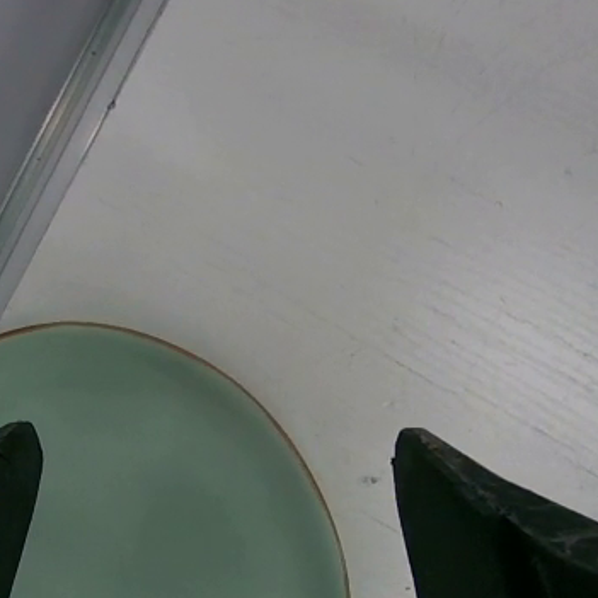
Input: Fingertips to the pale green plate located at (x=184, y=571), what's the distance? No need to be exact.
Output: 12 cm in a straight line.
